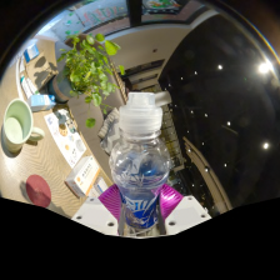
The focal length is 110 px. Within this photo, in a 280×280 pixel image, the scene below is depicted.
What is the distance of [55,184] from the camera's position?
0.23 meters

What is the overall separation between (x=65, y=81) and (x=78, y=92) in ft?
0.22

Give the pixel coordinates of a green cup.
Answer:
(18, 123)

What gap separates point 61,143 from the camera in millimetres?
318

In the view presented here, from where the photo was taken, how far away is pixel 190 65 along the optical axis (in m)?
2.32

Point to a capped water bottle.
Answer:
(138, 163)

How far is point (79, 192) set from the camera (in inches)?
11.17

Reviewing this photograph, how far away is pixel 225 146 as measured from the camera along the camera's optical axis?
246.4 cm

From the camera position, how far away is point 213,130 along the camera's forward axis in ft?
9.49

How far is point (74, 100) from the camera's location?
2.533 feet

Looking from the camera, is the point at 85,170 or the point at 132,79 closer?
the point at 85,170

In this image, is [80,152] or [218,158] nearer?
[80,152]

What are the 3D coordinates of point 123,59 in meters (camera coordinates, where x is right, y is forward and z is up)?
(-0.410, 2.013, 1.866)

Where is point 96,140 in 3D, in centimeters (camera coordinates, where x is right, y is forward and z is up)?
(-43.4, 102.2, -1.2)

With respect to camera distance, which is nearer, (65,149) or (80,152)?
(65,149)

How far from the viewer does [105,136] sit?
1.15 m

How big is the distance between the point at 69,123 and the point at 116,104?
98.7cm

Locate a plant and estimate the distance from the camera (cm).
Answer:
(87, 60), 27.0 cm

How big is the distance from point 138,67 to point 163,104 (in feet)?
7.18

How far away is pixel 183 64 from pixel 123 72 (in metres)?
3.28
